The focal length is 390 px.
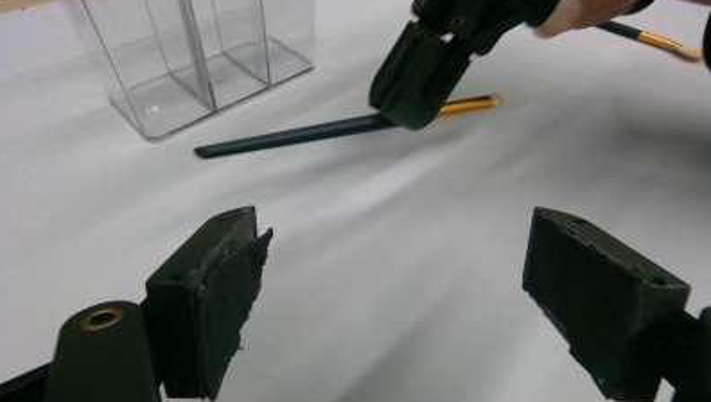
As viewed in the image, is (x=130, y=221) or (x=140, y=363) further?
(x=130, y=221)

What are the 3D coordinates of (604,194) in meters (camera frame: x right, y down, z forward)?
(0.147, -0.004, 0.228)

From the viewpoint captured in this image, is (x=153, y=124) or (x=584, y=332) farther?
(x=153, y=124)

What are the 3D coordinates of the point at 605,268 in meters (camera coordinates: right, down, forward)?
(0.048, 0.013, 0.074)

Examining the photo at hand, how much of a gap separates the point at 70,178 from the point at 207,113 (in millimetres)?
80

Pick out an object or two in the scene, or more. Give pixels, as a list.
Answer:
- clear box (194, 52)
- brush (293, 133)

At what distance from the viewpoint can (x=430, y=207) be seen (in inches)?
8.30

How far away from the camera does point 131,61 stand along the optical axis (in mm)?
189

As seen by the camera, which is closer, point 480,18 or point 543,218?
point 543,218

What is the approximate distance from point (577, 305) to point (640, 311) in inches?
0.61

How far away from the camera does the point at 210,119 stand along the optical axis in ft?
0.793

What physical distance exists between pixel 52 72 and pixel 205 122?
11.9 centimetres

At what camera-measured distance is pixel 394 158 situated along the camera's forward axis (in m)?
0.233

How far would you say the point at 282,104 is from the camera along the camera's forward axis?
0.257m

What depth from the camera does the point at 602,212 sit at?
8.63 inches

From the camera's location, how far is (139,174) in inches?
8.25

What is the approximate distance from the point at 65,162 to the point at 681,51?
1.576ft

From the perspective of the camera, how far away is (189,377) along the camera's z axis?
6.7 centimetres
